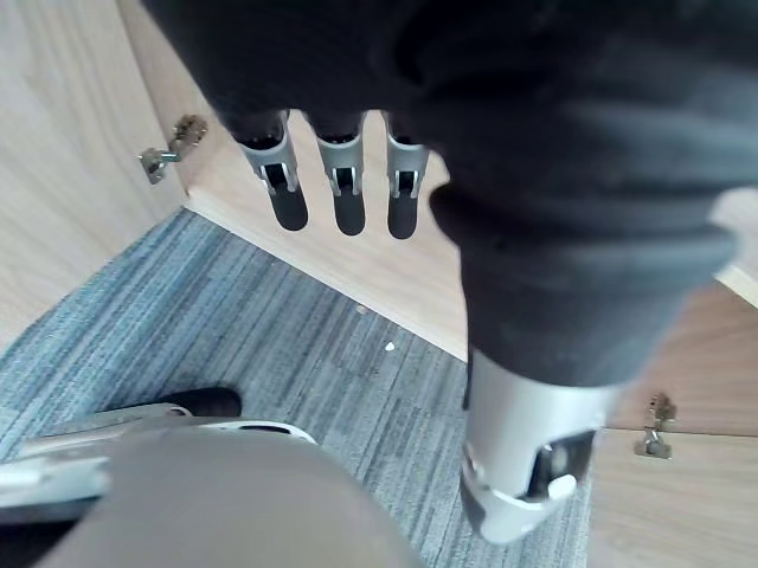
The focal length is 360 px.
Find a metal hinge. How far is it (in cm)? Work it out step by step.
Location: (191, 129)
Endpoints: (145, 172), (202, 118)
Apparent size = √((202 − 145)² + (172 − 118)²) = 79 px
Real size ≈ 10.1 cm
Depth = focal length × real size ÷ apparent size = 360 × 10.1 ÷ 79 = 46.0 cm
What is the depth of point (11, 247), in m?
0.356
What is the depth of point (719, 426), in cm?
49.9
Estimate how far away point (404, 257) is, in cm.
64.6
